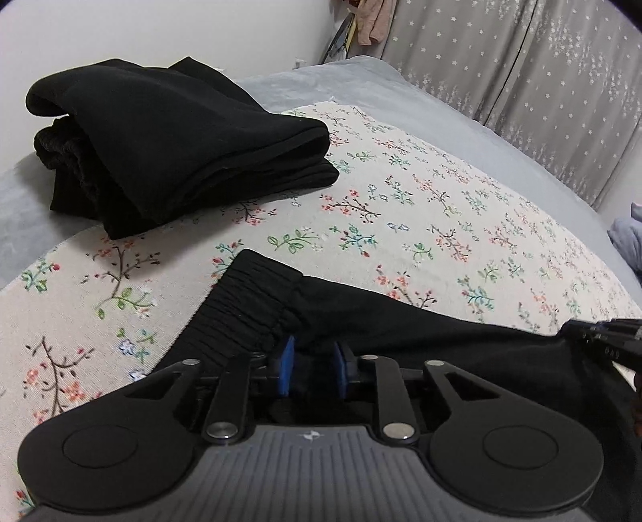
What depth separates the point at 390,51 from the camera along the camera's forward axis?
1.638 m

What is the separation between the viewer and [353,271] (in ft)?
0.752

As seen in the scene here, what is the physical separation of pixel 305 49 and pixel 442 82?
3.131ft

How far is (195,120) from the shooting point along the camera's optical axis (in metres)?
0.145

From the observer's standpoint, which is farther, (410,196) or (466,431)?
(410,196)

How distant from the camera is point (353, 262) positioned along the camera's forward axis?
0.235 m

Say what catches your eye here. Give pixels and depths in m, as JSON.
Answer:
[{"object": "floral sheet", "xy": [421, 209], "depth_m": 0.317}, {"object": "starred curtain", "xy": [521, 60], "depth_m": 1.213}]

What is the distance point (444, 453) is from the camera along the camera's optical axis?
0.165 feet

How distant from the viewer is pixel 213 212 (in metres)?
0.219

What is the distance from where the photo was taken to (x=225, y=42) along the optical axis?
0.995 m

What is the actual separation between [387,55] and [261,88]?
1.821m

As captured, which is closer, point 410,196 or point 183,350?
point 183,350

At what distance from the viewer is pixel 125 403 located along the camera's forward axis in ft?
0.205

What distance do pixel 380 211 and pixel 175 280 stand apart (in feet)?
0.685

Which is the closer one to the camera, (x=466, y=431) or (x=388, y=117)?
(x=466, y=431)

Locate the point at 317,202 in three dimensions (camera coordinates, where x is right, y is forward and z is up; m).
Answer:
(0.005, 0.271, 0.067)

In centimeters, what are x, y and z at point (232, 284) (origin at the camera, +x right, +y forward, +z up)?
(-4.5, 16.7, -0.5)

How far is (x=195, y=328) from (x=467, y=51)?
2.267m
